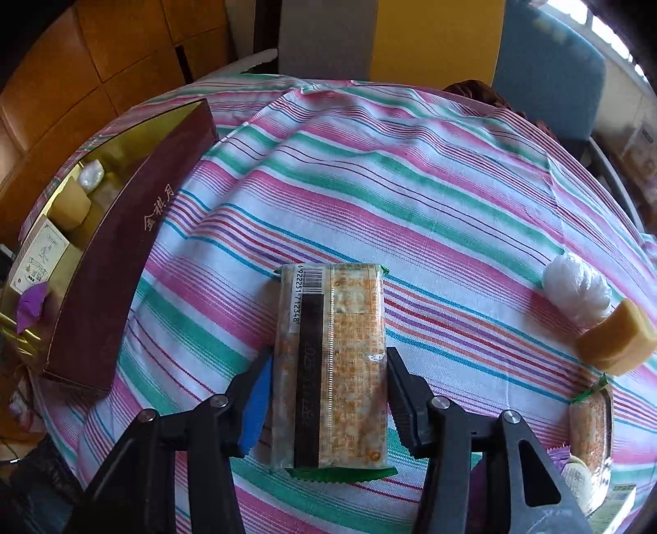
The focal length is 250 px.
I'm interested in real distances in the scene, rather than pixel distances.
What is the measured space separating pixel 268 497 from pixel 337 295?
105 mm

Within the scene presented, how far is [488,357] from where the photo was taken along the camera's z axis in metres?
0.117

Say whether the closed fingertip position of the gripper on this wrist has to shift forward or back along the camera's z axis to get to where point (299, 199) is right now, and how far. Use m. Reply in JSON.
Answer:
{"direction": "forward", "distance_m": 0.037}

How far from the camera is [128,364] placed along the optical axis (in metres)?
0.114

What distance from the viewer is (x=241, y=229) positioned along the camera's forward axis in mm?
152

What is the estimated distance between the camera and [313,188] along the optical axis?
17.0cm

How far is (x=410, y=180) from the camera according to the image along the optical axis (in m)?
0.176

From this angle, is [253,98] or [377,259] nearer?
[377,259]

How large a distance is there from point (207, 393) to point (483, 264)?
0.181 metres

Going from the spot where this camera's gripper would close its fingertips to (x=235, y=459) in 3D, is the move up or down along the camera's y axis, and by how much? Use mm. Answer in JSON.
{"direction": "down", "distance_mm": 47}

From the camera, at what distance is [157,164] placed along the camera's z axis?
0.450 feet

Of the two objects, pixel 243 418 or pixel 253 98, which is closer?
pixel 243 418

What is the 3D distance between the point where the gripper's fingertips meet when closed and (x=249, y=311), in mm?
49

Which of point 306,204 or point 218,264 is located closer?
point 218,264

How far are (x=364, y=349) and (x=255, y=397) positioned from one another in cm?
4.7

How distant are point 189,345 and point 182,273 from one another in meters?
0.047

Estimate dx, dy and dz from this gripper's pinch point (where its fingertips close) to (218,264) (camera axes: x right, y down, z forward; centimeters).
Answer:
(-6.5, -5.0, 1.1)

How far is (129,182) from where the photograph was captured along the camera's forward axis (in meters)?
0.114

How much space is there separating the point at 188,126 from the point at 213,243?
12.4cm

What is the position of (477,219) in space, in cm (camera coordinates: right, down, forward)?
(11.3, -5.0, 16.0)

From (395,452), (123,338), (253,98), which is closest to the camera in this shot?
(395,452)

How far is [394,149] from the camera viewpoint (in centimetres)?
18.9

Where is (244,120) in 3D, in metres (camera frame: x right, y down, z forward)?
(-0.094, -0.191, 0.232)

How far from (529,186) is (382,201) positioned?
0.571 ft

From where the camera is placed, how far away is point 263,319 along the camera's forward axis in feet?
0.423

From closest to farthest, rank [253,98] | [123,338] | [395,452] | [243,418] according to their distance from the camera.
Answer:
[243,418] → [395,452] → [123,338] → [253,98]

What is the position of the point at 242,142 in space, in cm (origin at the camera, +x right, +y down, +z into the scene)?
(-8.3, -14.3, 20.9)
